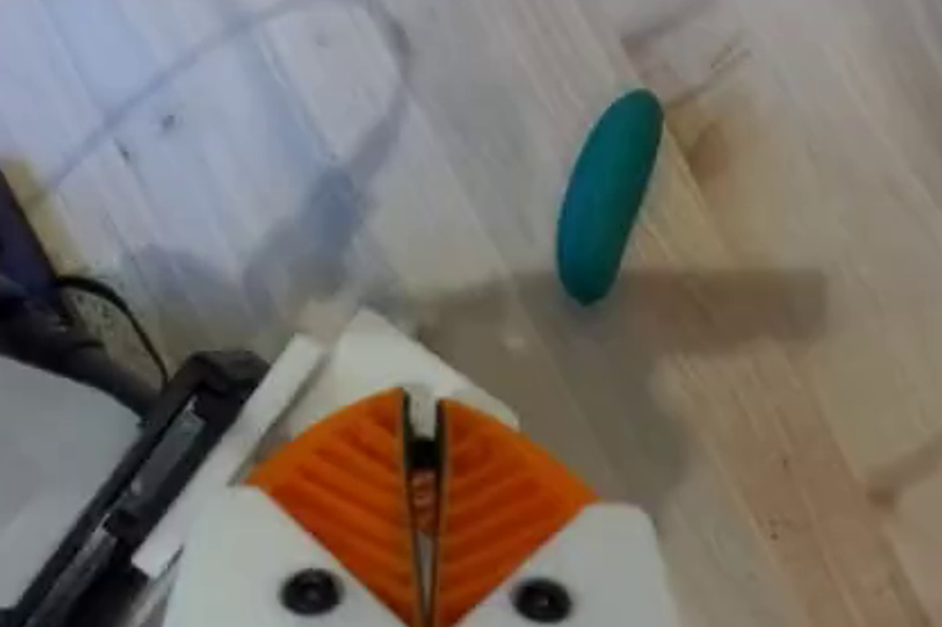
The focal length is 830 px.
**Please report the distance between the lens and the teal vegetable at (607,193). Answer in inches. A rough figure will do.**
13 inches

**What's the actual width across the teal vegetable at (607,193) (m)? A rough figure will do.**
0.03 meters

